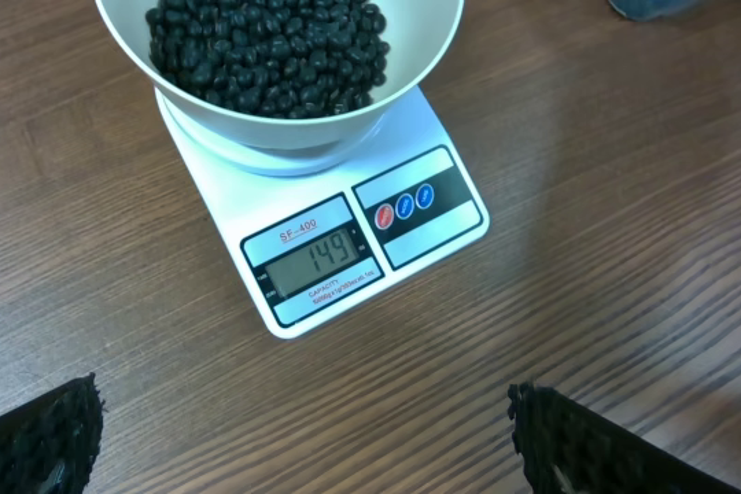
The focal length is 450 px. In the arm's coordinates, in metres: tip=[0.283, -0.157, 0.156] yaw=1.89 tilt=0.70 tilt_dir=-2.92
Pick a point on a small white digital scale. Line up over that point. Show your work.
Small white digital scale: pixel (334, 232)
Where the gripper would land: (291, 373)
Error right in the image ≈ 0.022 m
Error up in the image ≈ 0.079 m
Image right, in the arm's axes = (cos(yaw), sin(yaw)) = (cos(1.89), sin(1.89)) = (-0.314, 0.949)
Image up, in the arm's axes = (-sin(yaw), cos(yaw)) = (-0.949, -0.314)
Move = error right × image right + error up × image up = 0.022 × (-0.314, 0.949) + 0.079 × (-0.949, -0.314) = (-0.082, -0.004) m
New position = tip + move = (0.283, -0.157) + (-0.082, -0.004) = (0.201, -0.161) m
Distance to move = √((-0.082)² + (-0.004)²) = 0.082 m
Lined up before the move (within 0.02 m)? 0.082 ≥ 0.02, so no
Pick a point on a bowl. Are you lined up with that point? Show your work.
Bowl: pixel (421, 21)
Where the gripper would land: (291, 373)
Error right in the image ≈ 0.061 m
Error up in the image ≈ 0.182 m
Image right, in the arm's axes = (cos(yaw), sin(yaw)) = (cos(1.89), sin(1.89)) = (-0.314, 0.949)
Image up, in the arm's axes = (-sin(yaw), cos(yaw)) = (-0.949, -0.314)
Move = error right × image right + error up × image up = 0.061 × (-0.314, 0.949) + 0.182 × (-0.949, -0.314) = (-0.192, 0.001) m
New position = tip + move = (0.283, -0.157) + (-0.192, 0.001) = (0.091, -0.156) m
Distance to move = √((-0.192)² + 0.001²) = 0.192 m
Lined up (within 0.02 m)? 0.192 ≥ 0.02, so no
